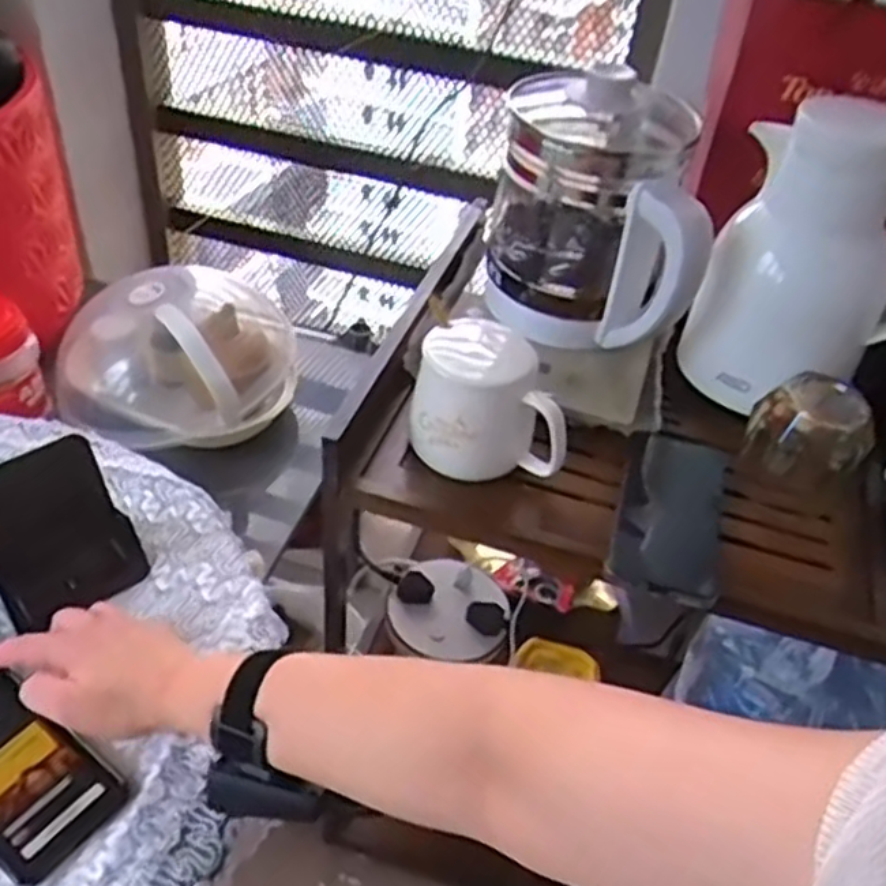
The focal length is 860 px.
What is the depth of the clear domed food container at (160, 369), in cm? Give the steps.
Edge pixels: (54, 361), (296, 361)
Actual size ≈ 25.8 cm
Size in pixels = 296 − 54 = 242 px
Distance from the camera = focal length × actual size ÷ size in pixels = 860 × 25.8 ÷ 242 = 91.7 cm
